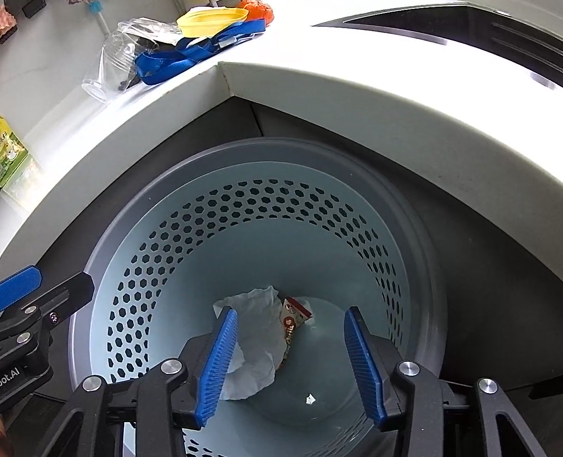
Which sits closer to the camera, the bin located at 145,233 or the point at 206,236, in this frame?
the bin located at 145,233
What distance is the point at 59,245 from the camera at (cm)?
approx. 18.7 cm
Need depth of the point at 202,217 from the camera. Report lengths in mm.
approx. 263 mm
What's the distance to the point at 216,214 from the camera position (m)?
approx. 0.265 m
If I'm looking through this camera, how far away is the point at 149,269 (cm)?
approx. 24.8 cm
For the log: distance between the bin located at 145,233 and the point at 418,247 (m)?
approx. 0.224 m
